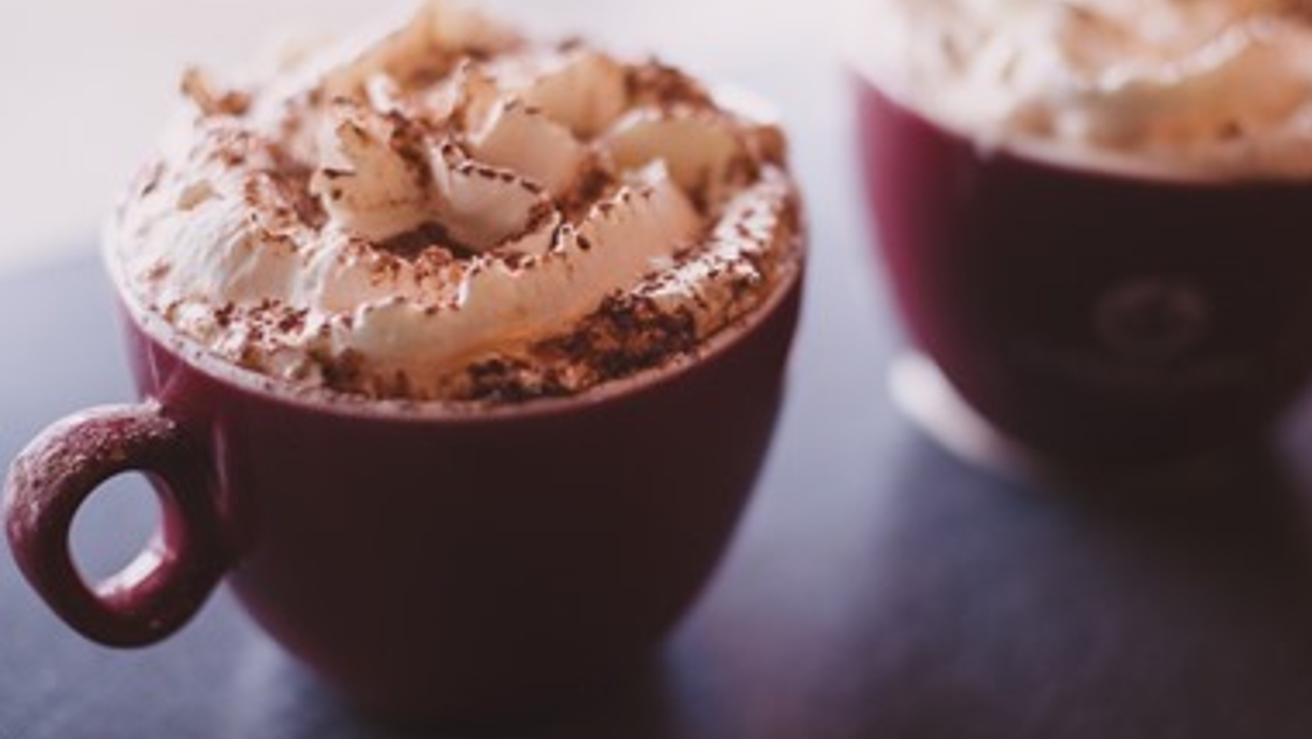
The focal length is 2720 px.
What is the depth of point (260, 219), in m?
0.41
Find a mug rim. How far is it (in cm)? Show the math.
Pixel: (440, 409)
Endpoints: (143, 333), (778, 312)
Span in pixels = √((778 - 143)² + (333 - 312)²) = 635 px
Real span ≈ 9.3 cm
Distance = focal length × real span / span in pixels = 2720 × 9.3 / 635 = 39.8 cm
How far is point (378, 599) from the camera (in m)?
0.41
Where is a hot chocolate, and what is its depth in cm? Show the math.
Pixel: (460, 212)
Endpoints: (122, 226), (792, 205)
Span in pixels = √((792 - 122)² + (226 - 205)²) = 670 px
Real span ≈ 10.3 cm
Distance = focal length × real span / span in pixels = 2720 × 10.3 / 670 = 41.8 cm
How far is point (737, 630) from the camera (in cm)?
47.5
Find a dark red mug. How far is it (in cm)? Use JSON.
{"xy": [1172, 271], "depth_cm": 46.9}
